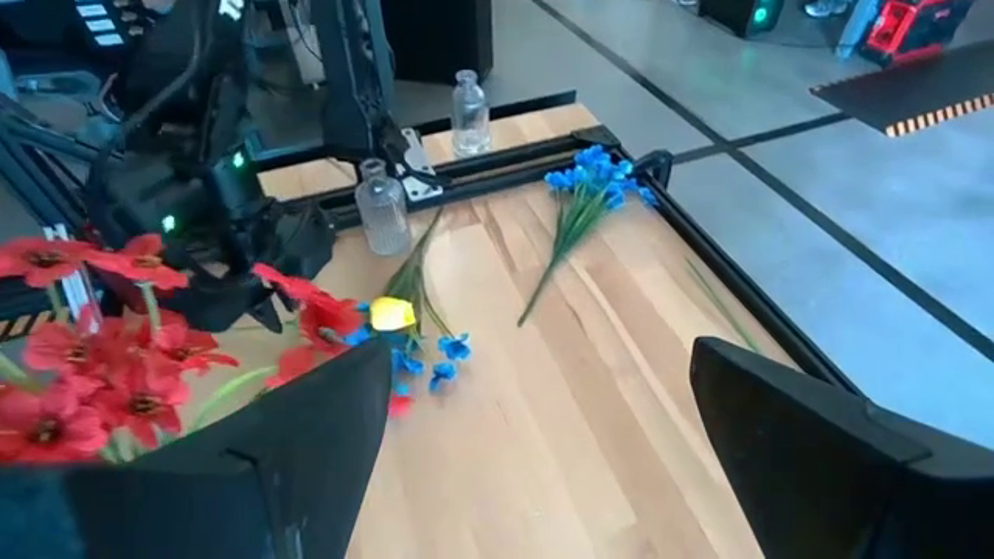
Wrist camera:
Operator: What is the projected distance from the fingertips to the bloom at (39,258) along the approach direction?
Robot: 9.8 centimetres.
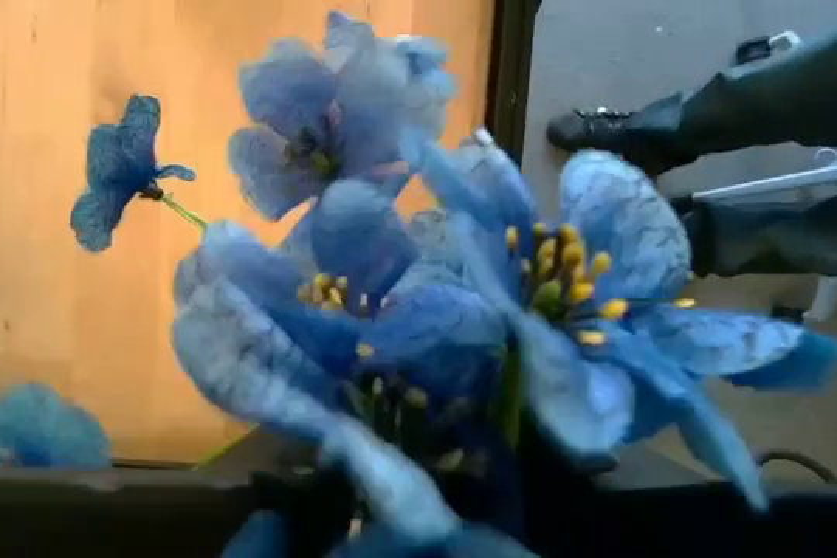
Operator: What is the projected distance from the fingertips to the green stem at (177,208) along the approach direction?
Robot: 18.8 centimetres.
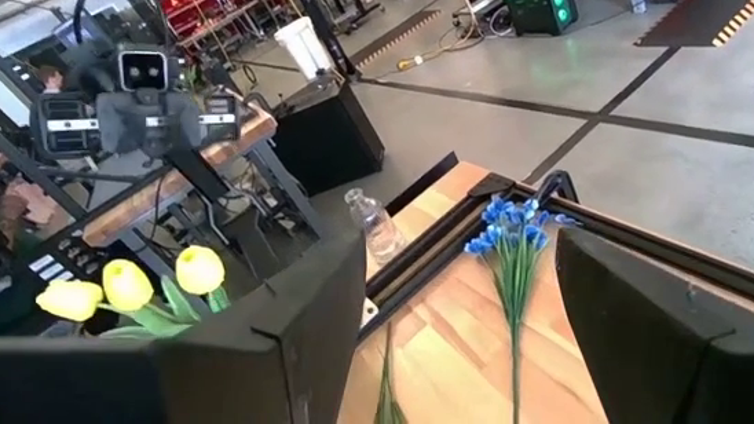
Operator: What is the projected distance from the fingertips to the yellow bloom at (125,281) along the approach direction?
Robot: 22.6 centimetres.
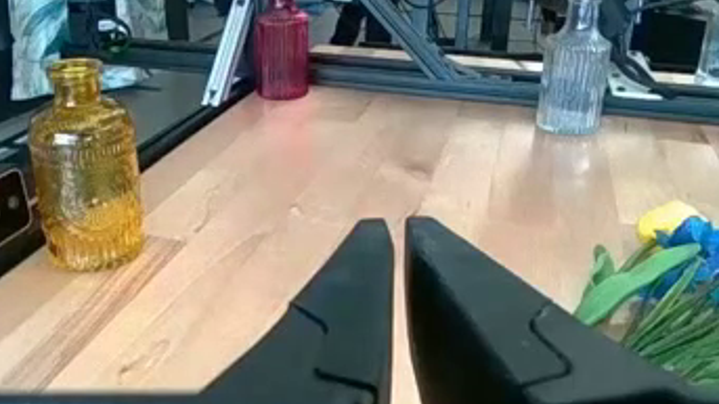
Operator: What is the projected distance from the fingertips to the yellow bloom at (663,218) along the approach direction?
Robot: 30.4 centimetres.
